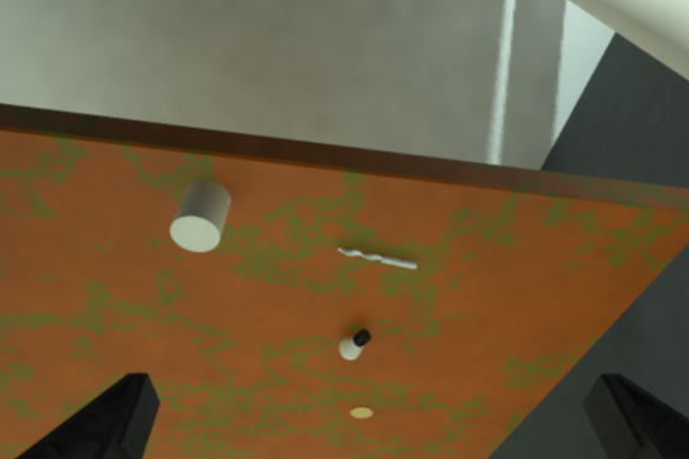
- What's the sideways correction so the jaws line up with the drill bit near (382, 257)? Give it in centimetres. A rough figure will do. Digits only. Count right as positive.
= 3
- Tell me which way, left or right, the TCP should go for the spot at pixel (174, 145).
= left
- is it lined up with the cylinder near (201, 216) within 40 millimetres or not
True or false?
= false
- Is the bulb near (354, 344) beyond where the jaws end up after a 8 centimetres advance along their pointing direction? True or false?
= true
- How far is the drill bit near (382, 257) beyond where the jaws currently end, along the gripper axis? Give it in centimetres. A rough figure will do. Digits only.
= 18
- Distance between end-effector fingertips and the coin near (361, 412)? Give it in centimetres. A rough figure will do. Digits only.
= 42
